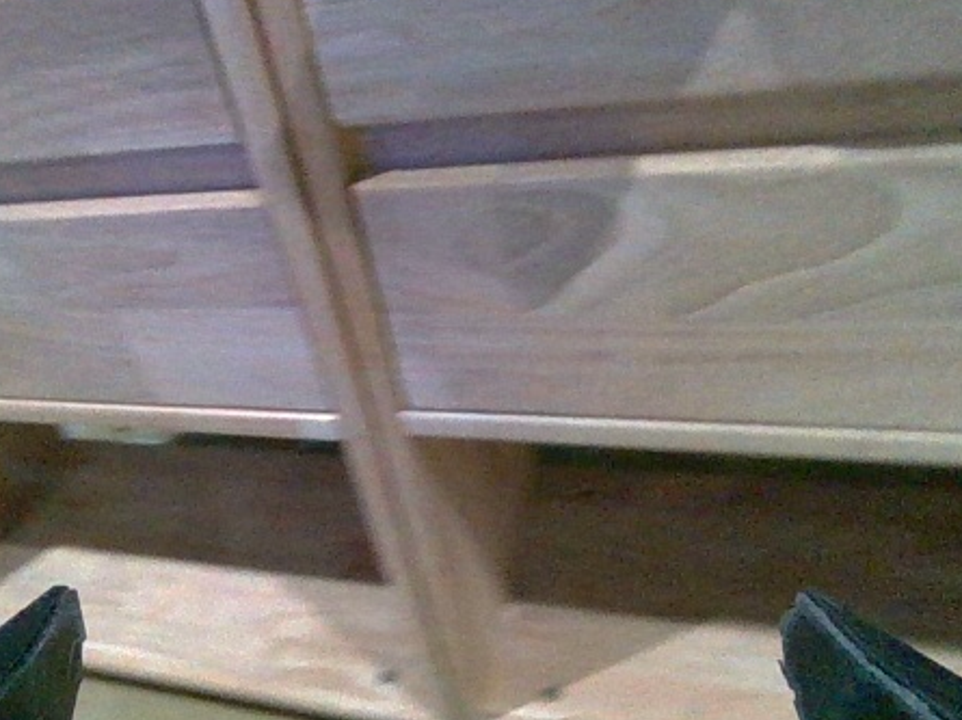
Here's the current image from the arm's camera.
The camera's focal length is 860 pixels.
(1) By how much should the gripper move forward to bring its tips level with the lowest drawer at pixel (137, 299)?
Solution: 33.8 centimeters
(2) Looking at the image, how far left or right of the fingertips is the lowest drawer at pixel (137, 299)?
Solution: 12.2 centimeters left
